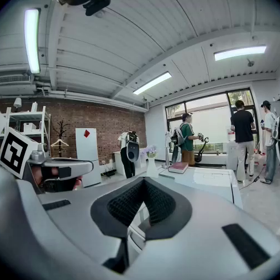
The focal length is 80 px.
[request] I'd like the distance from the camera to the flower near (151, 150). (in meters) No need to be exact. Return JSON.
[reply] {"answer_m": 0.64}
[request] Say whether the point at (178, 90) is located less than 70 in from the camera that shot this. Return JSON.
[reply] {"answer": false}
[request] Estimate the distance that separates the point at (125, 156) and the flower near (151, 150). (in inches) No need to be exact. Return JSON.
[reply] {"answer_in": 51}
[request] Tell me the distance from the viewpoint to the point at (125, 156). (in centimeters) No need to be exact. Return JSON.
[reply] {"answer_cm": 184}
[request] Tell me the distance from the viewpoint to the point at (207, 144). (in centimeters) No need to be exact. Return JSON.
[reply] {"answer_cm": 249}
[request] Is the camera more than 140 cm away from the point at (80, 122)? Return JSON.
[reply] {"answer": true}
